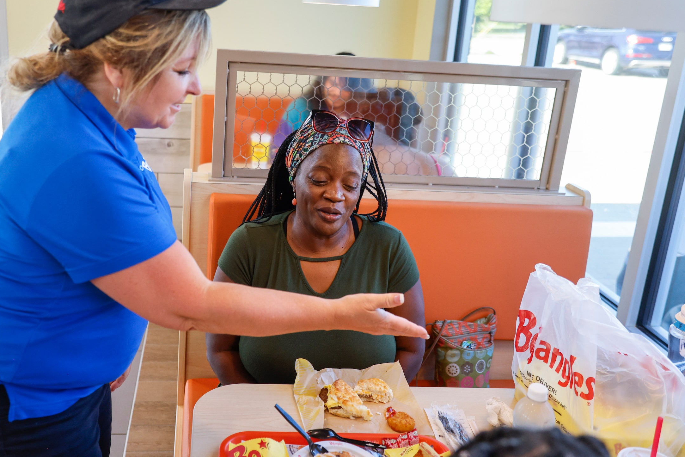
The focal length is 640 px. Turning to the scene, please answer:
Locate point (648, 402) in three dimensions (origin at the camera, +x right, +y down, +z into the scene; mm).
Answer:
(506, 287, 1052)

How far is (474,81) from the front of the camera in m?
1.94

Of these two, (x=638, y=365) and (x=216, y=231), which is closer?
(x=638, y=365)

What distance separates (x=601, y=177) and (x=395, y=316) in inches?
81.1

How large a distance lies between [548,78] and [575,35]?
122 cm

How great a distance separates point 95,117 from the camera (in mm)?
1006

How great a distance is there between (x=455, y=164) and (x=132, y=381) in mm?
1657

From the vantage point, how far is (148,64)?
0.99m

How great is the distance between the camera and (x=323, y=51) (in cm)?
445

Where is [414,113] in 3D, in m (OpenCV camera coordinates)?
(0.24, -0.39, 2.15)

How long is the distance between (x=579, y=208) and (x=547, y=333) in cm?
92

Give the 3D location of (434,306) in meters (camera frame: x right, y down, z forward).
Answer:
(0.28, 0.24, 1.97)

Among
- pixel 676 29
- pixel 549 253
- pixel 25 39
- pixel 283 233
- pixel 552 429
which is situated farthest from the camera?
pixel 25 39

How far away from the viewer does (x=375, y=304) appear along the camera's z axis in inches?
40.1

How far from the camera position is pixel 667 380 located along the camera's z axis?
1.04m

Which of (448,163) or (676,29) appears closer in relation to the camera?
(676,29)

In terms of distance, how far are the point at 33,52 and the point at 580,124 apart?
246 centimetres

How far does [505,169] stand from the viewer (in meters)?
2.09

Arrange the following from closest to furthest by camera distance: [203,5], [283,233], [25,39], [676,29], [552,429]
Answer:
[552,429]
[676,29]
[203,5]
[283,233]
[25,39]

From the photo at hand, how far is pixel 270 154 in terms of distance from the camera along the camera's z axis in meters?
2.04

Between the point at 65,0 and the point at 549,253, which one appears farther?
the point at 549,253

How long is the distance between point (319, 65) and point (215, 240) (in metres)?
0.58

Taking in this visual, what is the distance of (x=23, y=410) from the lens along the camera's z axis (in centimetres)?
106
